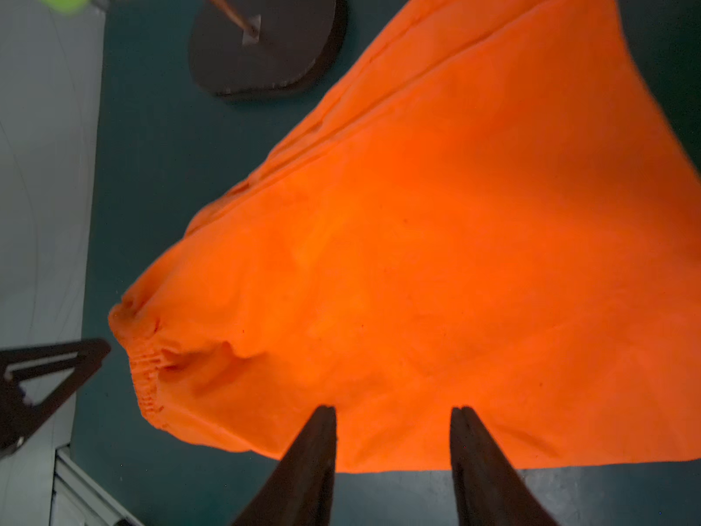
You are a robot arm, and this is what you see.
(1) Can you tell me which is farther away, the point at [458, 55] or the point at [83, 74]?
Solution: The point at [83, 74] is further.
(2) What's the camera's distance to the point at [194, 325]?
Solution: Roughly 29cm.
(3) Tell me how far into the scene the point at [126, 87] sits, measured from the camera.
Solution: 50cm or so.
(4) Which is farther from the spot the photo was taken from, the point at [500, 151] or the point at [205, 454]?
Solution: The point at [205, 454].
